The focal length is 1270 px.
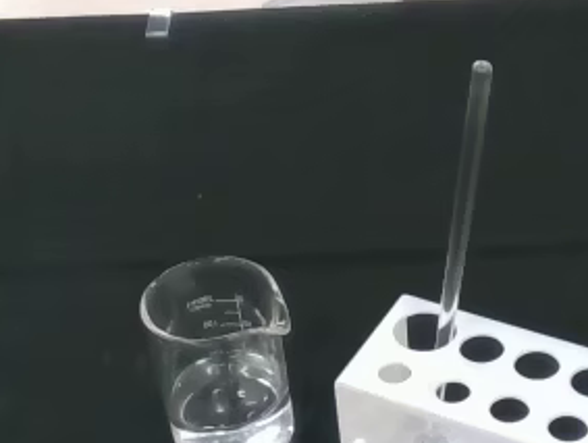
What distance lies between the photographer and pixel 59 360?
2.485 ft

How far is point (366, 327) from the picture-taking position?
0.754 m

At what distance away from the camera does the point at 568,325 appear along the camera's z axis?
0.737 metres

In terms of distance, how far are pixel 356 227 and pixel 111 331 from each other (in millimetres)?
173

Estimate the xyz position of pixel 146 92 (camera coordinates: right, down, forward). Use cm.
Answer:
(-11.1, -9.8, 99.8)

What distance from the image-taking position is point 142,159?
0.924m

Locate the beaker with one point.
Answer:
(219,367)

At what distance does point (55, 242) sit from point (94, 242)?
26mm

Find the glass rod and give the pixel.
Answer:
(462,196)

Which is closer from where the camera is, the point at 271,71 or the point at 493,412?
the point at 493,412

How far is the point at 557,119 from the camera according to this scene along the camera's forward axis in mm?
919

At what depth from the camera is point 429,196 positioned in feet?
2.806

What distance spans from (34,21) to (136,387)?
471 mm

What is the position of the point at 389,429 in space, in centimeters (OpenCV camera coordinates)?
(4.5, 9.9, 60.0)

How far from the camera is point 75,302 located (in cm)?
79.9

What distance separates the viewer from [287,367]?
0.733 metres

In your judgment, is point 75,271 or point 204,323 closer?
point 204,323

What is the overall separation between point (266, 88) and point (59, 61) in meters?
0.176

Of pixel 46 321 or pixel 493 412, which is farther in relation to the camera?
pixel 46 321
